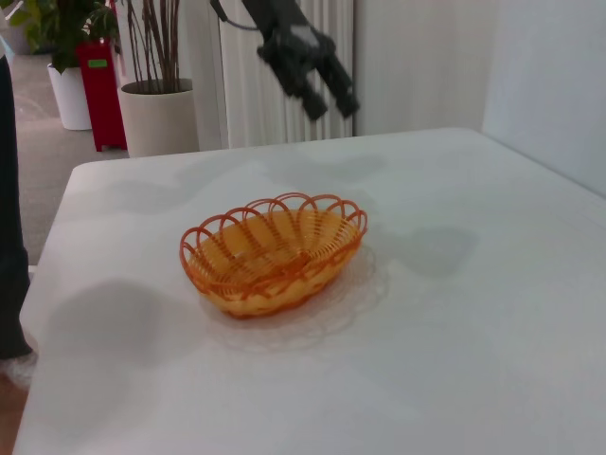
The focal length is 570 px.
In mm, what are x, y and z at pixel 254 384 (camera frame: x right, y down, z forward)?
(-36, 101, 374)

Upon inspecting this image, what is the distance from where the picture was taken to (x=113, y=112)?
3129 millimetres

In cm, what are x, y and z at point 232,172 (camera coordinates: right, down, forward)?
(-10.0, -7.4, 74.9)

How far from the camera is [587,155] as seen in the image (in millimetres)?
649

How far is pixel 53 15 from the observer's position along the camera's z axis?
3.110 metres

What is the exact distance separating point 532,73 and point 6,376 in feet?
4.792

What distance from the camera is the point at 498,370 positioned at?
14.91 inches

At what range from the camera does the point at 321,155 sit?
79.3 cm

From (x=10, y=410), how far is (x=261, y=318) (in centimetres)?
125.0

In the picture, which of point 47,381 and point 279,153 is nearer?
point 47,381

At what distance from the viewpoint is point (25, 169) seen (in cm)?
297.7

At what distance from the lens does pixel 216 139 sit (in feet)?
6.775

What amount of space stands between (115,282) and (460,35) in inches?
30.86

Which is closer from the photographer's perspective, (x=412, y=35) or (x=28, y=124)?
(x=412, y=35)

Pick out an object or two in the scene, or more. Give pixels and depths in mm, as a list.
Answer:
- beige plant pot [159,114]: 2259 mm
- red bin [102,90]: 3068 mm
- radiator [257,85]: 1798 mm

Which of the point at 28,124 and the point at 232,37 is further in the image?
the point at 28,124

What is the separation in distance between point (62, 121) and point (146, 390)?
11.754 feet

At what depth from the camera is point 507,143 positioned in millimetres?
798
